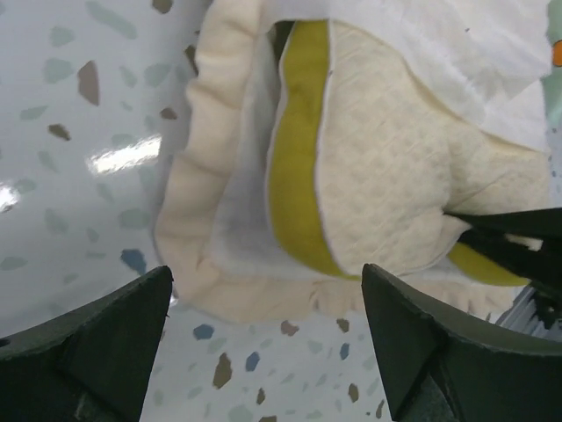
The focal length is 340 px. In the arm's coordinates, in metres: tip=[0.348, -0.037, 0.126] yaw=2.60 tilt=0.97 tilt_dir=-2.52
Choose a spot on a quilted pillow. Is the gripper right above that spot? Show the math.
Quilted pillow: at (386, 193)
Spot straight below the gripper: (191, 250)
Error right in the picture ≈ 0.103 m
Error up in the picture ≈ 0.040 m
Picture right, in the arm's axes = (cos(yaw), sin(yaw)) = (cos(2.60), sin(2.60)) = (-0.857, 0.516)
Picture up, in the arm's axes = (-sin(yaw), cos(yaw)) = (-0.516, -0.857)
Move = error right * picture right + error up * picture up = 0.103 * (-0.857, 0.516) + 0.040 * (-0.516, -0.857) = (-0.109, 0.019) m
Target = tip + move = (0.348, -0.037) + (-0.109, 0.019) = (0.239, -0.018) m
Length of the move = sqrt((-0.109)^2 + 0.019^2) = 0.111 m
Lined up (within 0.02 m)? 0.111 >= 0.02, so no
